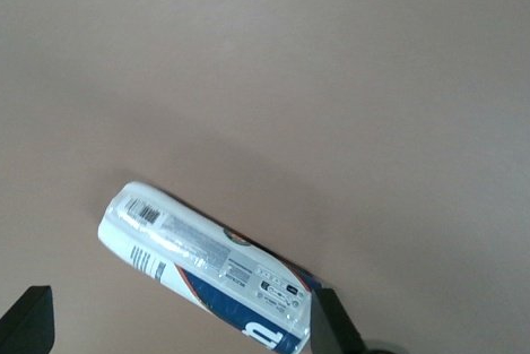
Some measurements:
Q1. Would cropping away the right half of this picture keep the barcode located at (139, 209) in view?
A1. Yes

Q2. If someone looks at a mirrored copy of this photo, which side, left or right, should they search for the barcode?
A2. Right

